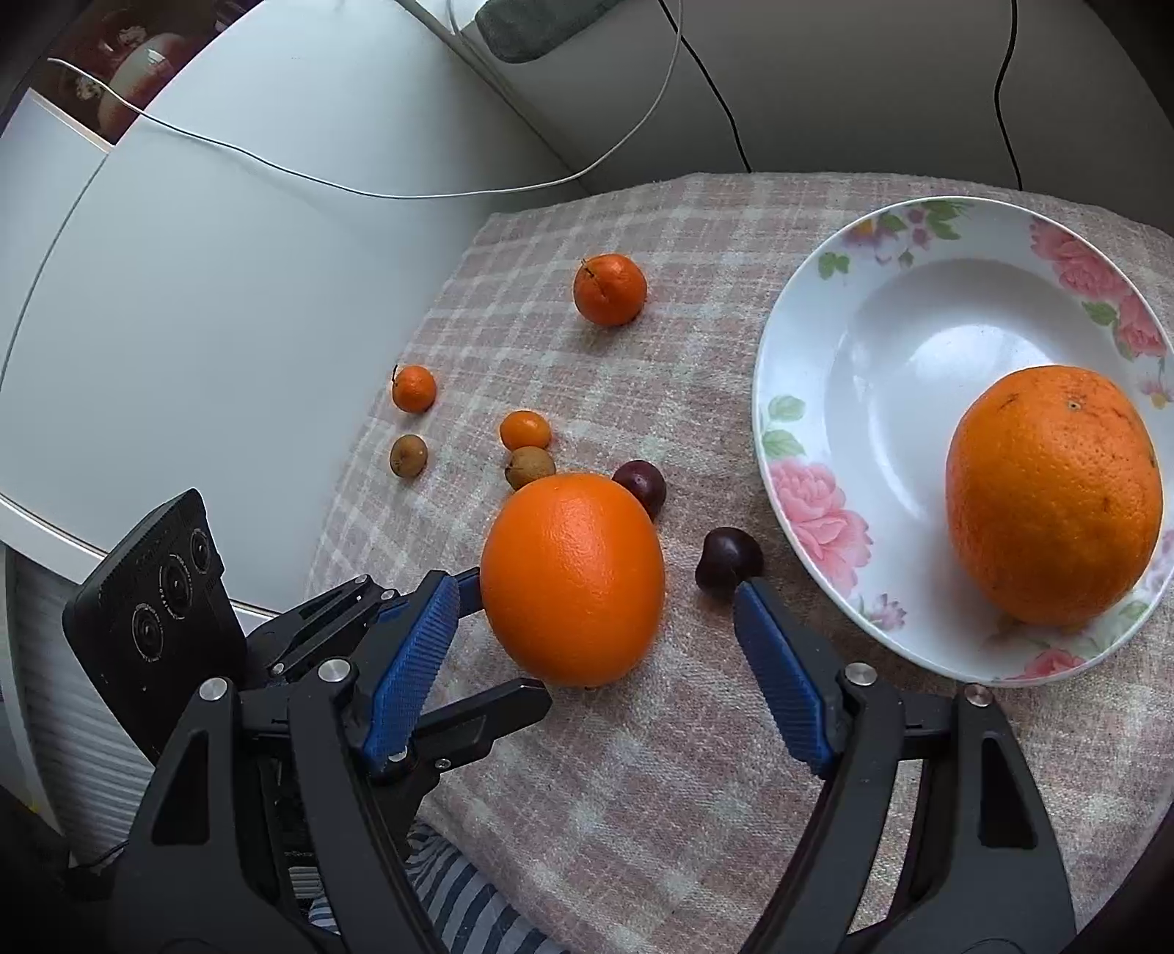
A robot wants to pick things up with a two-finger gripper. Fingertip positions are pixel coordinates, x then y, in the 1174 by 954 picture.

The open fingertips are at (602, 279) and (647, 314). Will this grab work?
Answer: Yes

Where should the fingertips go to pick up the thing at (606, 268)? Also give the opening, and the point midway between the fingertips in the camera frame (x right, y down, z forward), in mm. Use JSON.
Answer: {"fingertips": [[561, 321], [681, 273]], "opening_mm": 80, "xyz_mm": [15, -94, 243]}

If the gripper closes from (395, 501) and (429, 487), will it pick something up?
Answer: No

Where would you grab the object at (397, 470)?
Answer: [[406, 495], [424, 429]]

